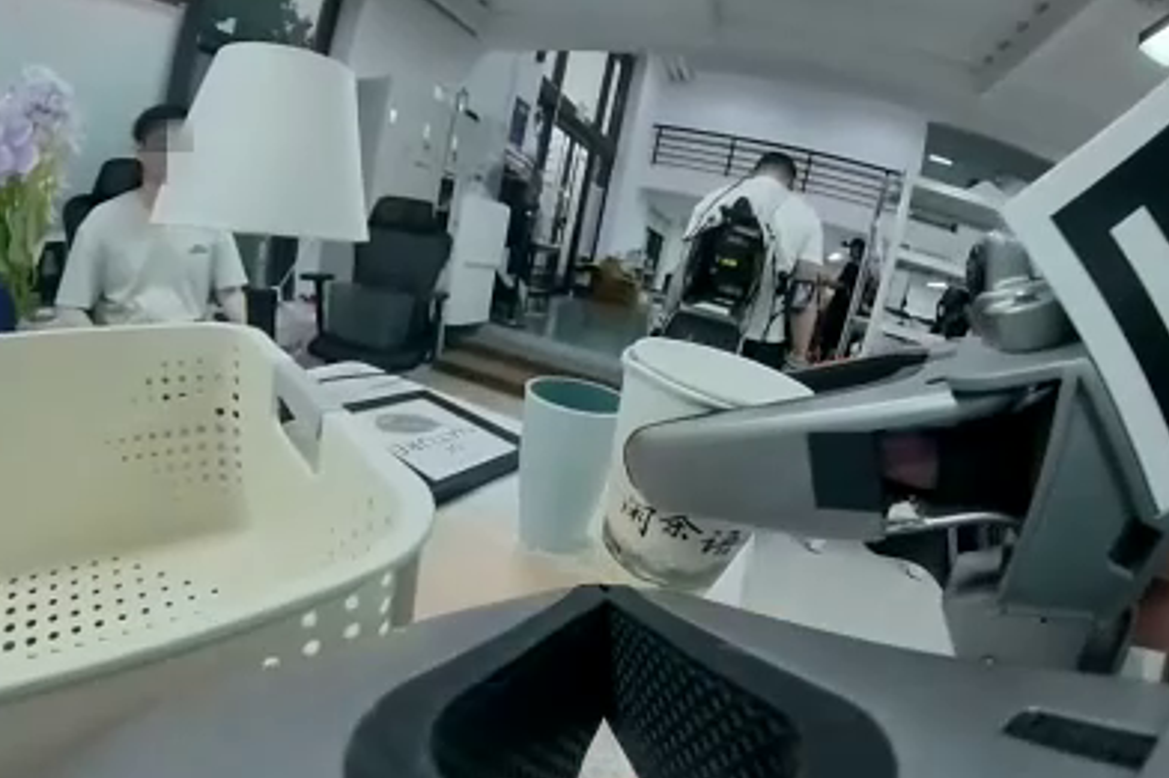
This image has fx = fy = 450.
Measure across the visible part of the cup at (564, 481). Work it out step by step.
Physical size ~ 13.4 cm
Opposite edges: (559, 548), (573, 379)
Apparent size = sqrt((573 - 559)**2 + (548 - 379)**2) = 170 px
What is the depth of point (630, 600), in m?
0.098
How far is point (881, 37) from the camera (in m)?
2.295
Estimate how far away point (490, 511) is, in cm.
37.4
